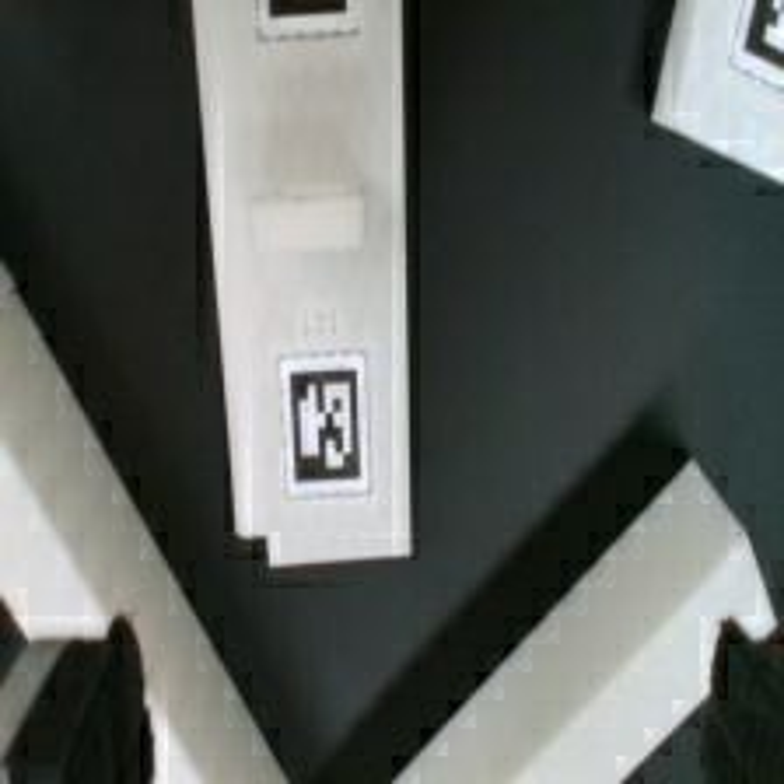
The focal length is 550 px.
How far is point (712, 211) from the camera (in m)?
0.168
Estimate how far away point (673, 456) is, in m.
0.182
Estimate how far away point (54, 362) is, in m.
0.169
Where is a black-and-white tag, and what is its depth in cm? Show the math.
Position in the image: (323, 397)
Opposite edges: (286, 426), (367, 424)
Size in the image = sqrt((367 - 286)**2 + (426 - 424)**2) = 81 px
Real size ~ 2.4 cm
Distance = focal length * real size / size in the image = 550 * 2.4 / 81 = 16.3 cm
